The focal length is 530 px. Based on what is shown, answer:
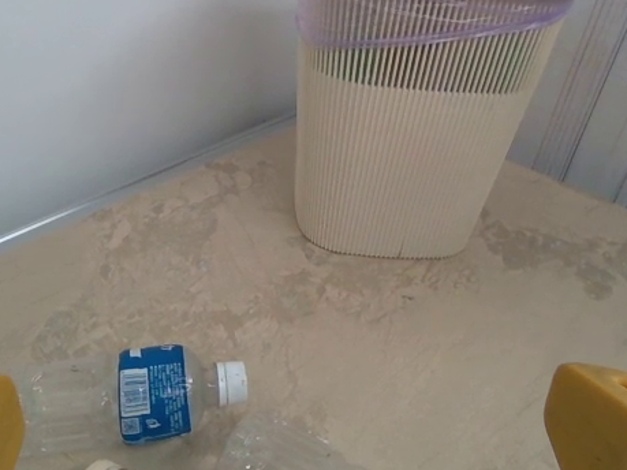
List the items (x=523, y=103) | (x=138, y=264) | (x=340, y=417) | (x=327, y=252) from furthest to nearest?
(x=327, y=252) → (x=138, y=264) → (x=523, y=103) → (x=340, y=417)

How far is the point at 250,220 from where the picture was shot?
0.615 meters

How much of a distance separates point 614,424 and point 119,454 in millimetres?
369

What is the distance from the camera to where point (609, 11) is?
699mm

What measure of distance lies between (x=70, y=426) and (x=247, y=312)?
0.189 m

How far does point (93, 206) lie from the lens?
60.5cm

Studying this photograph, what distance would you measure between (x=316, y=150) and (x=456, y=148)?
0.131 m

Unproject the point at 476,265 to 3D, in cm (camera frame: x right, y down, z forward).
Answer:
(17.6, 3.2, 59.6)

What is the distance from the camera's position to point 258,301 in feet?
1.692

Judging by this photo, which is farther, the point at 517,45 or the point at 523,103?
the point at 523,103

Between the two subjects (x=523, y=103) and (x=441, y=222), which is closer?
(x=523, y=103)

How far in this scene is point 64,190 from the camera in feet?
2.185

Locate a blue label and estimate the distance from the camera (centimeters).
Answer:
[149,392], 35.5 centimeters

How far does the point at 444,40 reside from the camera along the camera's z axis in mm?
424

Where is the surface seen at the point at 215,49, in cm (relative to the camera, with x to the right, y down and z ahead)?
(-14.2, -26.8, 74.7)

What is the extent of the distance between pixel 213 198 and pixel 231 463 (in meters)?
0.369

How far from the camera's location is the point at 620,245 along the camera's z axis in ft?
2.149

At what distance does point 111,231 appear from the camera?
571mm
